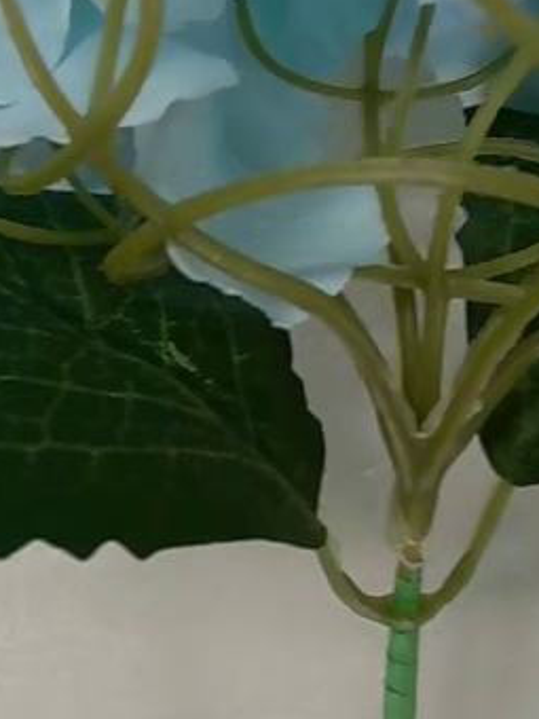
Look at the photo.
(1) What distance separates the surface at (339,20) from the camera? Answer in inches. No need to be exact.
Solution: 4
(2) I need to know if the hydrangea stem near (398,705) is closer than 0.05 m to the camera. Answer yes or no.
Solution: no
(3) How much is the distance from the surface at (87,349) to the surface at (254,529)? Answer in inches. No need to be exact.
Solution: 1
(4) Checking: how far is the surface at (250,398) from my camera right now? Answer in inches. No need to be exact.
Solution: 4
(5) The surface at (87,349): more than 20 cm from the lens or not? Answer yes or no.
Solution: no
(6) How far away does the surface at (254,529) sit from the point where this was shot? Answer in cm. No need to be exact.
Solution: 8
